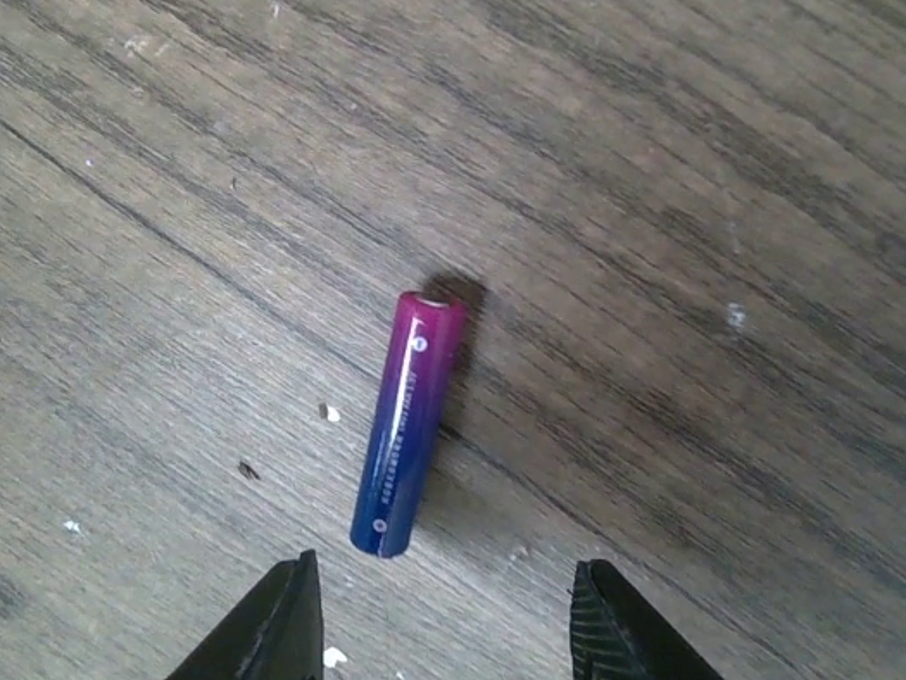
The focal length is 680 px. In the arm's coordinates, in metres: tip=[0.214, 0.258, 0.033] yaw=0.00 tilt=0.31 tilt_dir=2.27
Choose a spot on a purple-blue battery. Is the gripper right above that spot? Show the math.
Purple-blue battery: pixel (428, 325)
Where the gripper would land: (497, 538)
Error right in the image ≈ -0.009 m
Error up in the image ≈ 0.038 m
Image right, in the arm's axes = (cos(yaw), sin(yaw)) = (cos(0.00), sin(0.00)) = (1.000, 0.000)
Image up, in the arm's axes = (-sin(yaw), cos(yaw)) = (0.000, 1.000)
Move = error right × image right + error up × image up = -0.009 × (1.000, 0.000) + 0.038 × (0.000, 1.000) = (-0.009, 0.038) m
Goal = tip + move = (0.214, 0.258) + (-0.009, 0.038) = (0.205, 0.296) m
Length of the move = √((-0.009)² + 0.038²) = 0.039 m
Lined up (within 0.02 m)? 0.039 ≥ 0.02, so no
